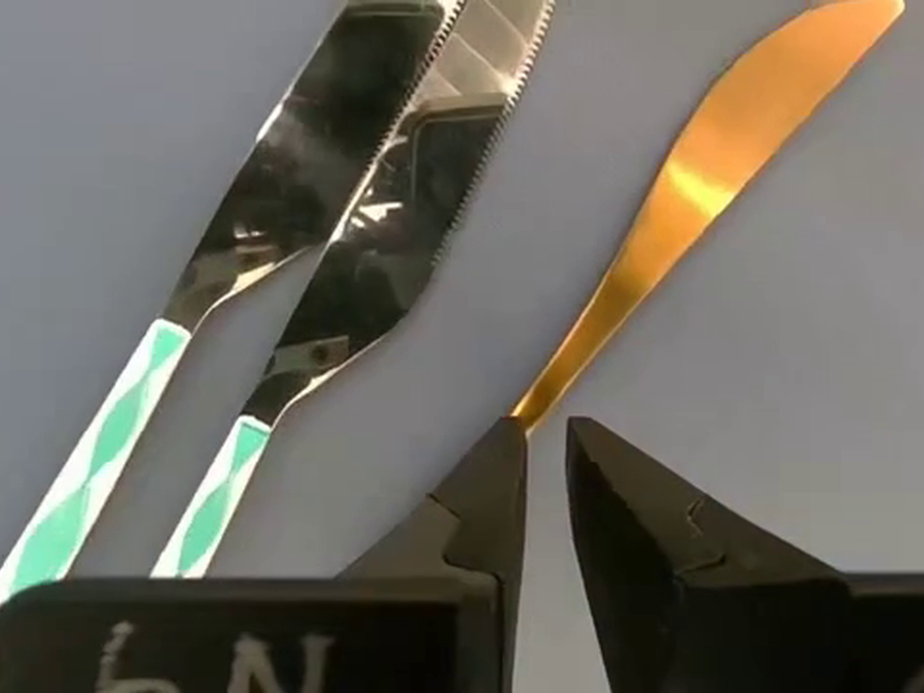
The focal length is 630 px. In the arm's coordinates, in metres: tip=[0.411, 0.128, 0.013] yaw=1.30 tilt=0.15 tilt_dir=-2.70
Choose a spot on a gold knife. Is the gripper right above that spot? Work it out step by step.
Gold knife: at (695, 203)
Going straight down, the gripper lands at: (559, 418)
Gap right in the image ≈ 0.024 m
Gap up in the image ≈ 0.042 m
Image right, in the arm's axes = (cos(yaw), sin(yaw)) = (cos(1.30), sin(1.30)) = (0.267, 0.964)
Image up, in the arm's axes = (-sin(yaw), cos(yaw)) = (-0.964, 0.267)
Move = gap right × image right + gap up × image up = 0.024 × (0.267, 0.964) + 0.042 × (-0.964, 0.267) = (-0.034, 0.034) m
Goal = tip + move = (0.411, 0.128) + (-0.034, 0.034) = (0.377, 0.162) m
Length of the move = √((-0.034)² + 0.034²) = 0.048 m
Lined up (within 0.02 m)? 0.048 ≥ 0.02, so no
